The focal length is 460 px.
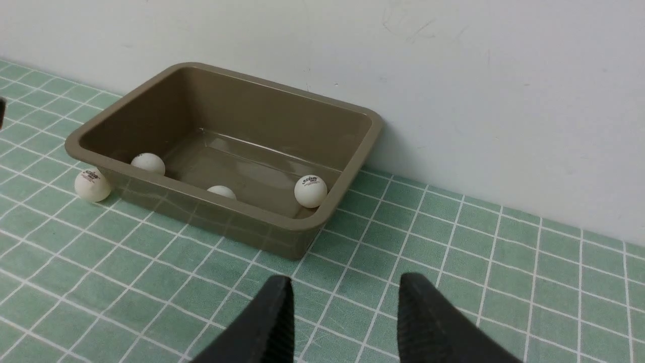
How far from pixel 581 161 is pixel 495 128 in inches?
3.94

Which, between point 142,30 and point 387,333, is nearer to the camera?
point 387,333

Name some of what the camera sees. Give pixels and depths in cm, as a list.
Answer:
- logo (311, 181): 54.8 cm
- box (227, 222): 48.5 cm

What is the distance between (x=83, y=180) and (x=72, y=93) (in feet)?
0.889

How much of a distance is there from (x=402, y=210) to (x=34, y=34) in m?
0.657

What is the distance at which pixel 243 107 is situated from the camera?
637mm

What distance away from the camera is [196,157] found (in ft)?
2.046

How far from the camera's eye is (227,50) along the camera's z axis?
0.610m

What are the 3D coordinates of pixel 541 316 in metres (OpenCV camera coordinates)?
(0.213, 0.129, 0.468)

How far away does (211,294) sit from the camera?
46.3cm

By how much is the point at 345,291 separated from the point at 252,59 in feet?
1.074

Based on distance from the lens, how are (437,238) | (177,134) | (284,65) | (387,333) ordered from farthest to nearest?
(177,134) → (284,65) → (437,238) → (387,333)

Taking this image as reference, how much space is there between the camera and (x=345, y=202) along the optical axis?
0.576 meters

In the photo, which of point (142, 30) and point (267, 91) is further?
point (142, 30)

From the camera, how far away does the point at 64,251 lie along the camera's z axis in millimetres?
492

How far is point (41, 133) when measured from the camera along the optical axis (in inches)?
25.29

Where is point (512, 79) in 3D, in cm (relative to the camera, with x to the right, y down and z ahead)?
(19.2, -11.7, 48.8)

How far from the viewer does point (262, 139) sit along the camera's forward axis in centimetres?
65.2
